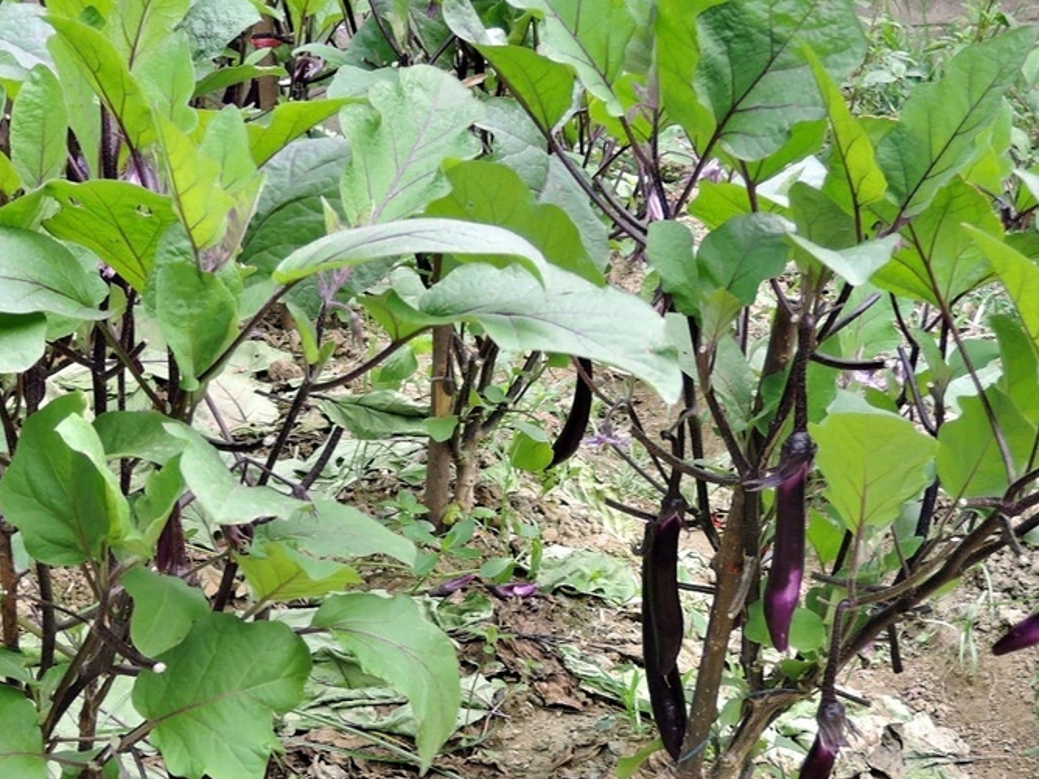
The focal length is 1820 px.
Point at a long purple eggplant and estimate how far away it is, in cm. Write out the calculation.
Position in the image: (663, 625)
Opposite edges: (666, 498), (672, 756)
Size in the image = √((672 - 666)² + (756 - 498)²) = 258 px
True size ≈ 25.7 cm
Distance from the camera = focal length × true size / size in the image = 1820 × 25.7 / 258 = 181.3 cm
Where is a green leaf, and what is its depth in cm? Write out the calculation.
Position in the image: (559, 317)
Opposite edges: (403, 289), (674, 353)
Size in the image = √((674 - 403)² + (353 - 289)²) = 278 px
True size ≈ 20.9 cm
Distance from the camera = focal length × true size / size in the image = 1820 × 20.9 / 278 = 136.8 cm
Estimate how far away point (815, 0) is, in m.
1.48
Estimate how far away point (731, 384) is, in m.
1.68
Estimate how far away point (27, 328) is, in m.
1.38
